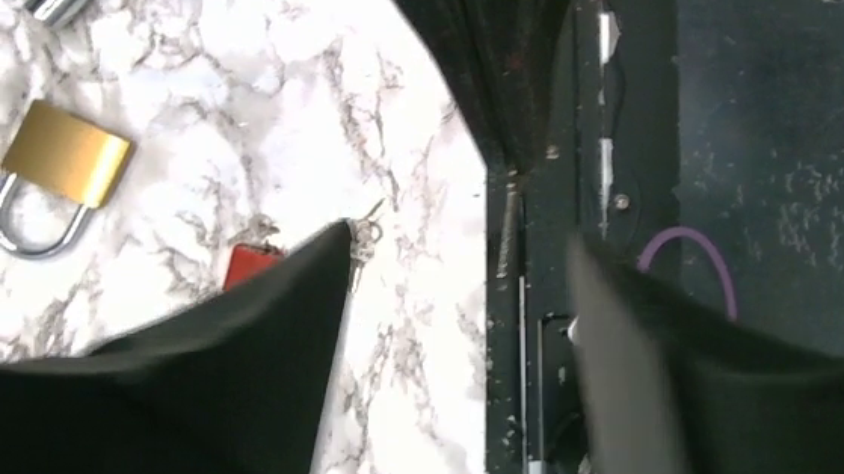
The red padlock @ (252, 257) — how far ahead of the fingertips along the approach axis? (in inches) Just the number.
5.0

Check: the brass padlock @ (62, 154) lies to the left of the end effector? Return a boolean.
True

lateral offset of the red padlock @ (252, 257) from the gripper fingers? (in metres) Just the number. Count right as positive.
-0.152

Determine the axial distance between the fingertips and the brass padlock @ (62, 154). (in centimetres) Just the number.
17.1

